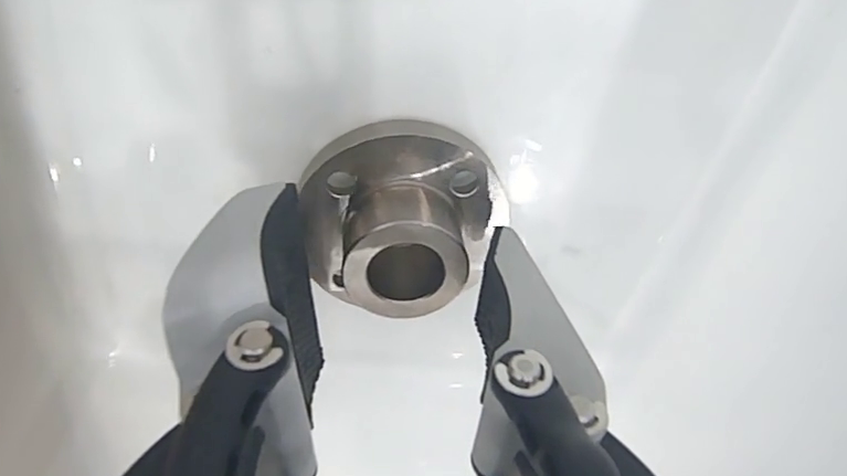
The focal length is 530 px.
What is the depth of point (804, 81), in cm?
12.7
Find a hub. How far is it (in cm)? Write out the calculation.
Position in the image: (398, 229)
Edges: (357, 306), (427, 123)
Apparent span = √((427 − 357)² + (306 − 123)²) = 196 px
Physical span ≈ 4.9 cm
Depth = focal length × physical span ÷ apparent span = 530 × 4.9 ÷ 196 = 13.2 cm
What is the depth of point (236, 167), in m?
0.131
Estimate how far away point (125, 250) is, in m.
0.143
